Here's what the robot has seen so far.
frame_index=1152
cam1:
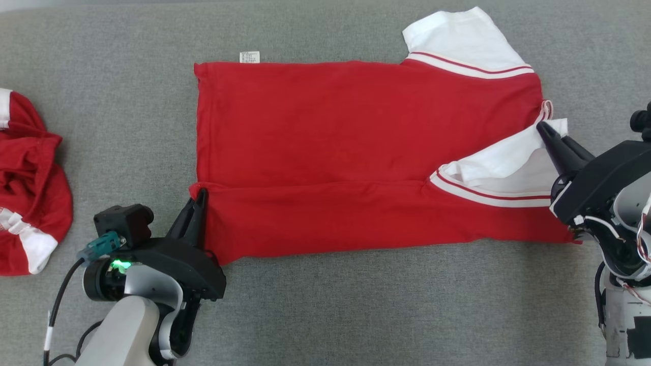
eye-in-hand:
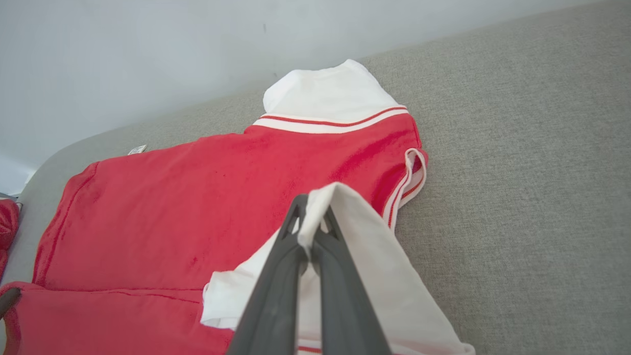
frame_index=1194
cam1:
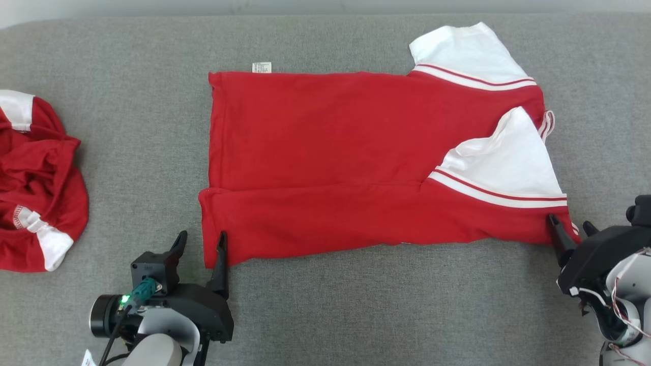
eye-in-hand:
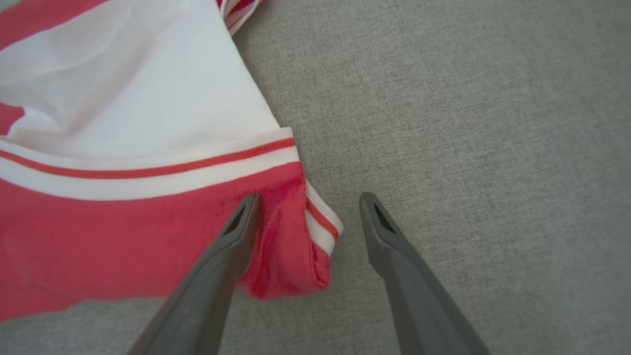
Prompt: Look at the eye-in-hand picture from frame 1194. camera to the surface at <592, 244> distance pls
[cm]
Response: 9.3 centimetres

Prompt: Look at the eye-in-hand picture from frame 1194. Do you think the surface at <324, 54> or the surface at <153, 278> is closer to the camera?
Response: the surface at <153, 278>

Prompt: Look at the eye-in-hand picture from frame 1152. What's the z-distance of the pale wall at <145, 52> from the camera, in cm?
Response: 48.8 centimetres

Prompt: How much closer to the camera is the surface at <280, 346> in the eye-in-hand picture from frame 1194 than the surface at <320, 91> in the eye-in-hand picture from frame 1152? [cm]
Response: 17.5 centimetres

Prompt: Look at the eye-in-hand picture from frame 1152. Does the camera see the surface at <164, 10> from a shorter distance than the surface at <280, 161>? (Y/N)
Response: N

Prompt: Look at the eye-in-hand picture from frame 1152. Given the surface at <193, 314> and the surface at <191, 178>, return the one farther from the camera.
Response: the surface at <191, 178>

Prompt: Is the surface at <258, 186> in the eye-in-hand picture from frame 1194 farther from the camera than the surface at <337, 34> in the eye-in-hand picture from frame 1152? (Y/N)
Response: N

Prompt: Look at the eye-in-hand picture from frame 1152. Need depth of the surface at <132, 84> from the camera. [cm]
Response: 54.8 centimetres

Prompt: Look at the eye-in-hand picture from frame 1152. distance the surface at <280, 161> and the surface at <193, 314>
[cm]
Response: 14.9 centimetres

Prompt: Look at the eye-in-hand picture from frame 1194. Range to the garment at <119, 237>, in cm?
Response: 11.8 centimetres

